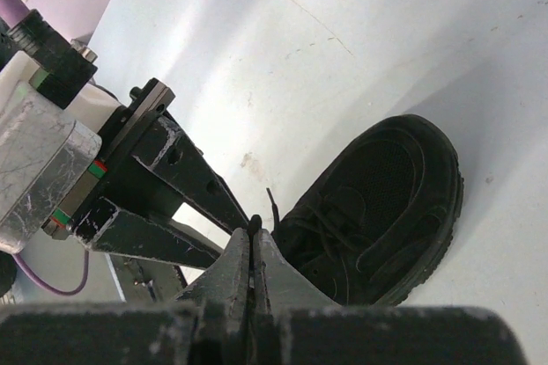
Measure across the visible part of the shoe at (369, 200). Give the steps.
True size ≈ 10.5 cm
Endpoints: (330, 164), (437, 264)
Size in pixels = √((437 − 330)² + (264 − 164)²) = 146 px
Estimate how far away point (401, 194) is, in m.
0.240
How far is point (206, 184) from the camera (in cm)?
18.3
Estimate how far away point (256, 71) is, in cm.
39.7
